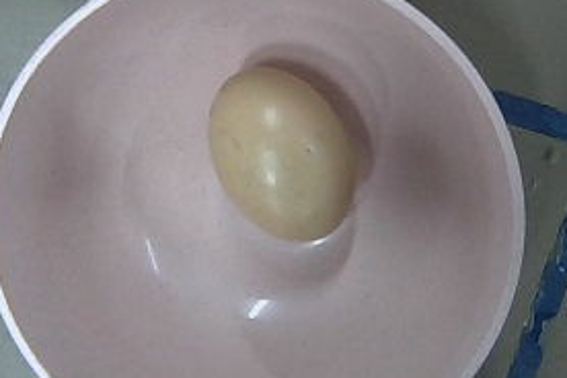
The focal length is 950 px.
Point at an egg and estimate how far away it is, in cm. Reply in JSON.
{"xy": [282, 146], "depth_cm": 28.2}
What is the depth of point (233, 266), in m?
0.322
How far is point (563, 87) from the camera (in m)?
0.317
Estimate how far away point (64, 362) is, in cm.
27.4
